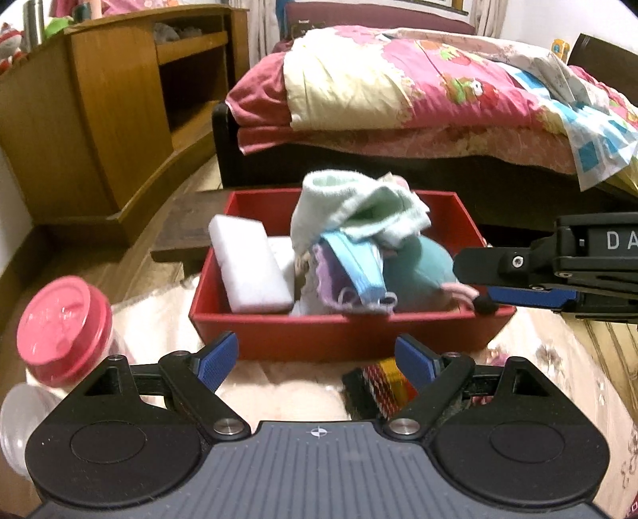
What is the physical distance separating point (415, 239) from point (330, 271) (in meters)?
0.093

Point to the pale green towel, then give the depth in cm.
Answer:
(351, 207), 24.7 cm

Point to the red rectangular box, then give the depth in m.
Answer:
(343, 335), 0.236 m

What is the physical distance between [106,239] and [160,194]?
232 mm

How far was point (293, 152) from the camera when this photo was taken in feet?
1.510

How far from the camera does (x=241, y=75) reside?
1.297 m

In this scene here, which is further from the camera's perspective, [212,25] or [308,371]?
[212,25]

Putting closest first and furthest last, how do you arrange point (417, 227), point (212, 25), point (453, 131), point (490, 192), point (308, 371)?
1. point (417, 227)
2. point (308, 371)
3. point (453, 131)
4. point (490, 192)
5. point (212, 25)

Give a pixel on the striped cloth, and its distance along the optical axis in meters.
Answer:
(379,385), 0.224 meters

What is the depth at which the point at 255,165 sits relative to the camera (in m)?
0.474

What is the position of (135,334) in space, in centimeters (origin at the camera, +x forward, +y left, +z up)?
(27.6, 19.9, -7.0)

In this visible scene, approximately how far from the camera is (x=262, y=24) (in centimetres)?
185.0

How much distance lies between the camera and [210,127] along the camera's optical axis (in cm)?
101.9

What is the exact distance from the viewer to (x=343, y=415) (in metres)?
0.234

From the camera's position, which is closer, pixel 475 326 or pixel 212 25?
pixel 475 326

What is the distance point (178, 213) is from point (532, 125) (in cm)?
63.7

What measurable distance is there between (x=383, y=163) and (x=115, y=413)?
49.5 cm

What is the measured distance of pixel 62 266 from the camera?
0.684m

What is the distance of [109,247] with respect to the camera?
0.711 m

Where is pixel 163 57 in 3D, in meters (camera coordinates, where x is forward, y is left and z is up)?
(0.644, 0.471, 0.649)
